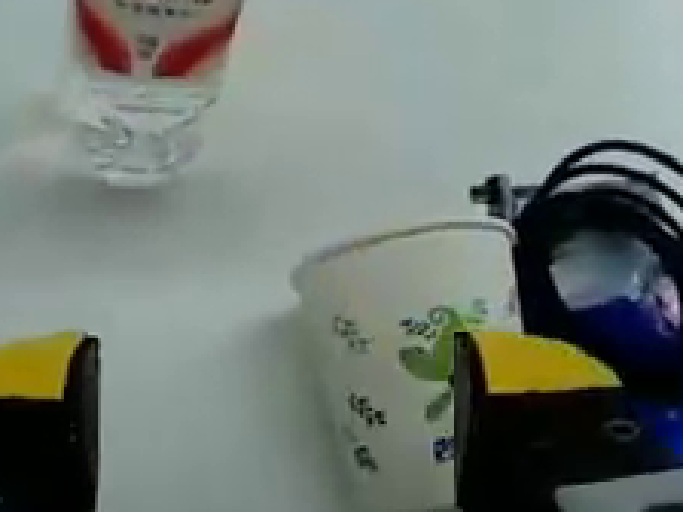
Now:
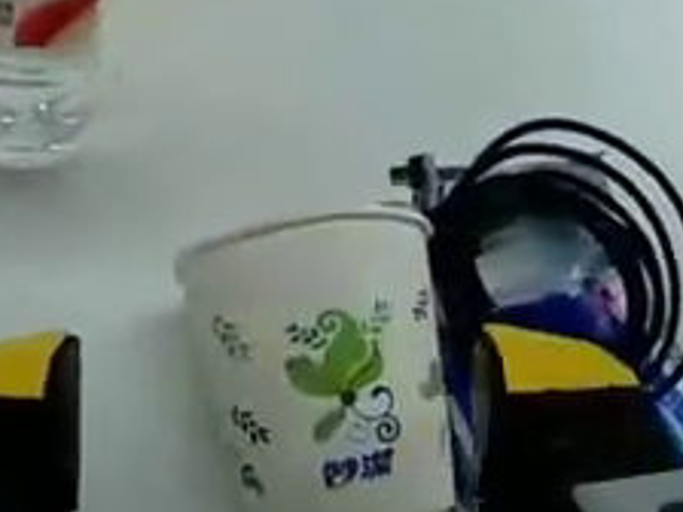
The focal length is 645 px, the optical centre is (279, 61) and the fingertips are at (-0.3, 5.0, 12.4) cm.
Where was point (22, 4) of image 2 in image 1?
[166, 39]
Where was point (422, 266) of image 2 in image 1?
[510, 270]
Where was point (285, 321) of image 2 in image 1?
[400, 316]
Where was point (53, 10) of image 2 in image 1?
[193, 44]
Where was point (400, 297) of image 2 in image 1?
[495, 295]
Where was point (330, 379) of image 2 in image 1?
[440, 366]
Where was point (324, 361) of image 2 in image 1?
[435, 350]
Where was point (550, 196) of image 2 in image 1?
[610, 211]
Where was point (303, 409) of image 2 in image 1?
[417, 393]
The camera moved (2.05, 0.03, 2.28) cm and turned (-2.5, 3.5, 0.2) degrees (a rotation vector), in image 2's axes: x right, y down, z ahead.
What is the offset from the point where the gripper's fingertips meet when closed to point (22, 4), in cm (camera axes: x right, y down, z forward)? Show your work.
Match in image 1: (166, 39)
Lens distortion: too large to triangulate
Depth by eye ≈ 14.9 cm
Right of the camera ≈ -6.3 cm
Down from the camera ≈ -1.4 cm
From the fingertips = (right, down, depth) - fingertips = (-6.3, -1.4, 14.9) - (-0.3, 5.0, 12.4) = (-6.0, -6.4, 2.5) cm
Would closing now pinch that exact spot? no
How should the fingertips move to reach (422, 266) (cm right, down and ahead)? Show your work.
Match in image 1: (510, 270)
Lens distortion: too large to triangulate
Depth by eye ≈ 16.1 cm
Right of the camera ≈ 3.8 cm
Down from the camera ≈ 5.4 cm
From the fingertips = (right, down, depth) - fingertips = (3.8, 5.4, 16.1) - (-0.3, 5.0, 12.4) = (4.1, 0.4, 3.7) cm
Would closing now pinch that exact spot? no
